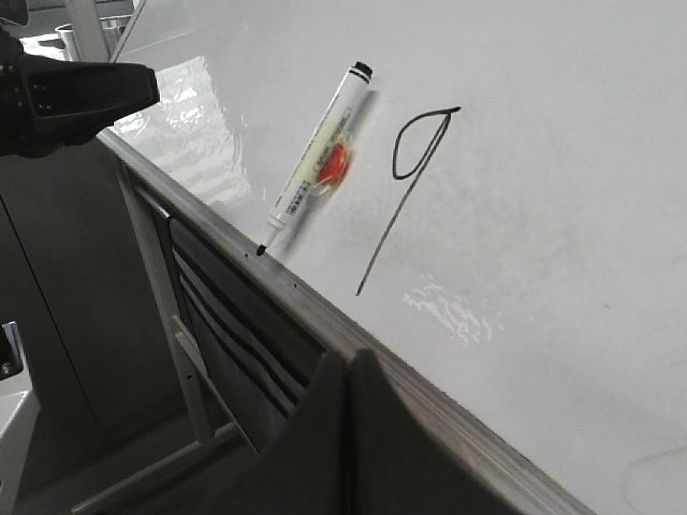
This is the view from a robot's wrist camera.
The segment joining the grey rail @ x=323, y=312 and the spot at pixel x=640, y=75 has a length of 0.198 meters.
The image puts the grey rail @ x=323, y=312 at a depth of 0.310 meters.
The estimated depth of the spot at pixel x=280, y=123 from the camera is 0.411 meters.
